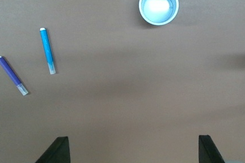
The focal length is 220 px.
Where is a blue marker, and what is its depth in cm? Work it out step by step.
Pixel: (48, 50)
Opposite edges: (42, 28), (53, 74)
Size in the image = √((53 - 42)² + (74 - 28)²) = 47 px
True size ≈ 13.2 cm
Depth = focal length · true size / size in the image = 220 · 13.2 / 47 = 61.8 cm
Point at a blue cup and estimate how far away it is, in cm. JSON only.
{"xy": [158, 4], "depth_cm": 58.3}
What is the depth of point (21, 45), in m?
0.624
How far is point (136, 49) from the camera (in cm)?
61.8
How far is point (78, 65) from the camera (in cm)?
63.1
